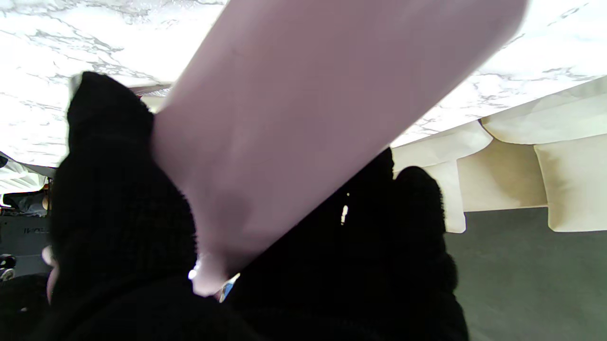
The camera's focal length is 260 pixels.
depth from camera for the spot at pixel (459,266)
49.5 cm

Need to know if the spot at pixel (25,128) is further from the camera than the spot at pixel (586,291).
Yes

How far away from the viewer does the spot at pixel (41,134) sit?
49.4 cm

Which is nearest the camera out of the spot at pixel (482,273) and the spot at pixel (88,14)?
The spot at pixel (88,14)

So how far is the spot at pixel (586,291) from the spot at pixel (88,14)?
69.7 cm

Estimate depth: the spot at pixel (575,244).
39.0 cm

